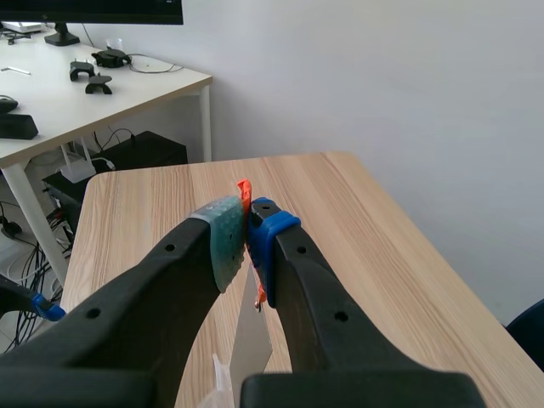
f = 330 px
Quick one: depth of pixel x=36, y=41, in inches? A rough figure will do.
It's 51 in away.

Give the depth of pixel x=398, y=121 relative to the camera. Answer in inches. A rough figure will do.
34 in.

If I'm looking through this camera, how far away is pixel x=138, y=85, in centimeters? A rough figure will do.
It's roughly 102 cm from the lens.

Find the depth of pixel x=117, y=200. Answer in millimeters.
Approximately 617 mm.

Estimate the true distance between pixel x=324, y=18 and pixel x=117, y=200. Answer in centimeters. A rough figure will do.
Straight line: 65 cm.

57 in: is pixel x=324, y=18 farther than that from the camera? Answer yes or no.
No.

